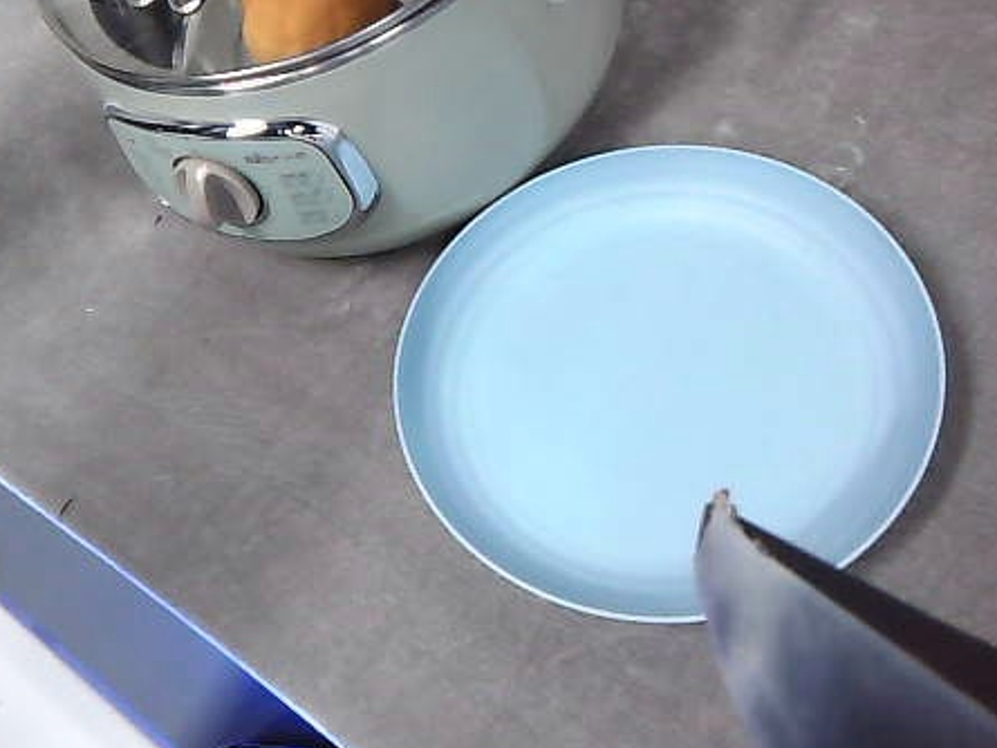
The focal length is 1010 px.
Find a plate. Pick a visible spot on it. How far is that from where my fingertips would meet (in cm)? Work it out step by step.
Where the fingertips would meet: pixel (348, 529), depth ≈ 13.4 cm
Plate: pixel (668, 325), depth ≈ 41.0 cm
Ahead = object depth - fingertip depth = 41.0 - 13.4 = 27.6 cm
Right of the fingertips ≈ 13.0 cm
Down from the fingertips ≈ -3.0 cm
Total distance = √(ahead² + right² + down²) = √(27.6² + 13.0² + (-3.0)²) = 30.7 cm
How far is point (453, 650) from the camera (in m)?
0.383
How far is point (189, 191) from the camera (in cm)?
41.2
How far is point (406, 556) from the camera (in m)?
0.406
